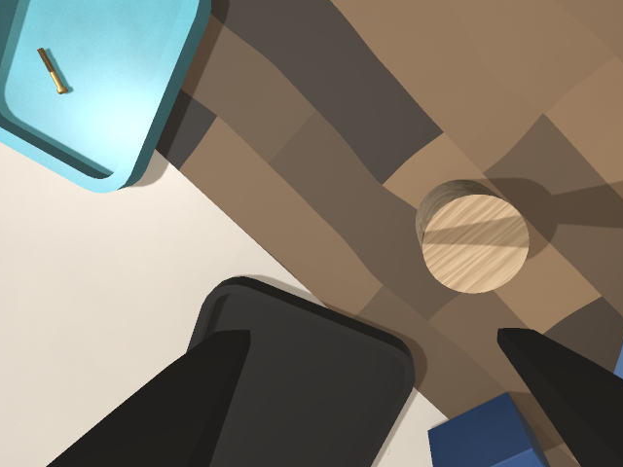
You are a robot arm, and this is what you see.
- Work out how far the block at (x=487, y=438) is from the camera's viewpoint. Report lengths in cm. A rough figure will do. Just the number.
= 21
- depth of the bolt at (x=53, y=72)
Report lengths in cm. A rough figure will do. Just the number.
= 21
- Roughly how much farther back than the cylinder at (x=470, y=236) is the tray at (x=305, y=380) in cm? A rough figure will do. Just the number.
= 7
- Estimate the distance between the camera and point (x=515, y=333). Report lengths in cm. A rough figure will do. Just the number.
= 10
- Please report the distance between the lens and point (x=150, y=156). Report lengths in cm. A rough figure will do. Just the number.
= 22
